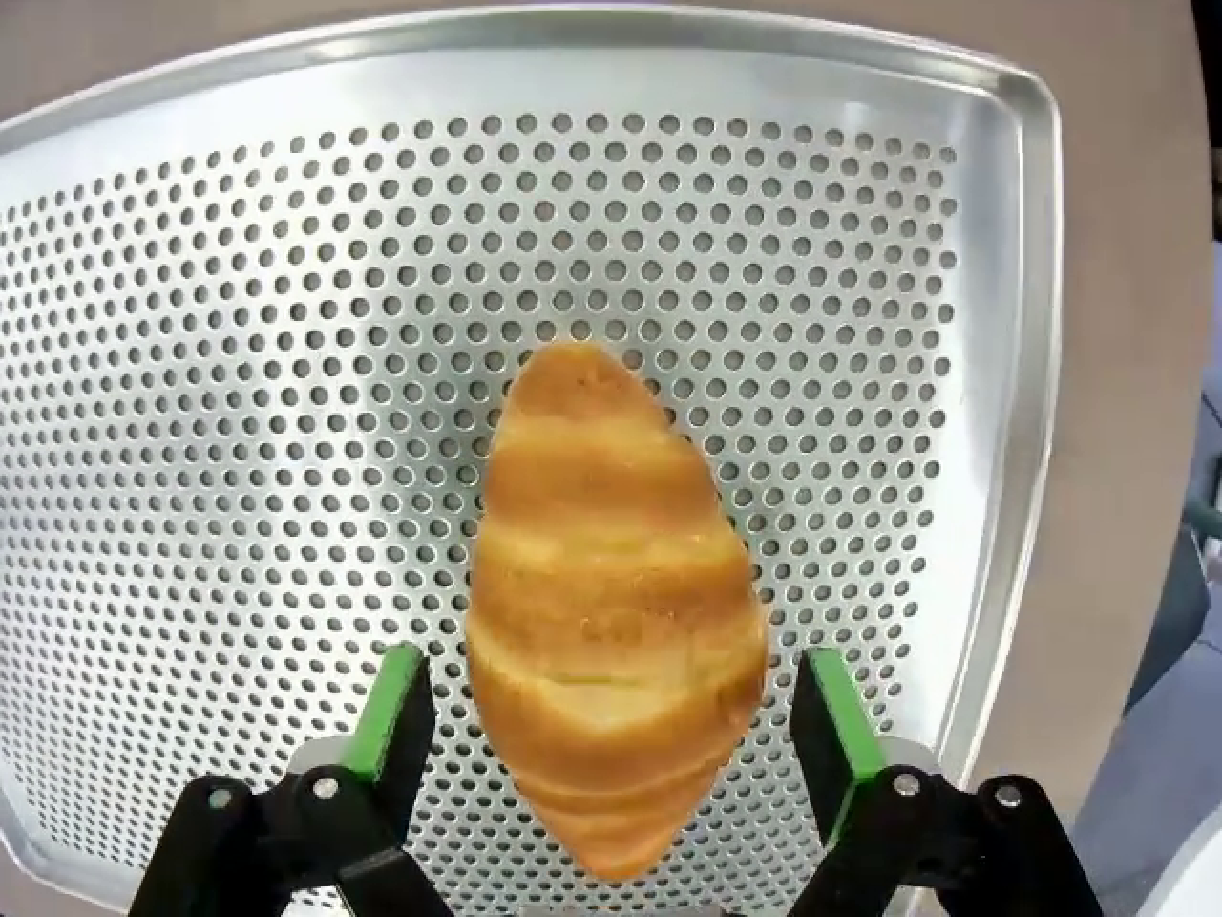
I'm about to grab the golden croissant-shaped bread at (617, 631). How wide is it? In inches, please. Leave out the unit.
2.5
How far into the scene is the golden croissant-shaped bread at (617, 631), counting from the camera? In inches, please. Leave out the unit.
5.1
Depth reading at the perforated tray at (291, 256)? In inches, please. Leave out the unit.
5.9
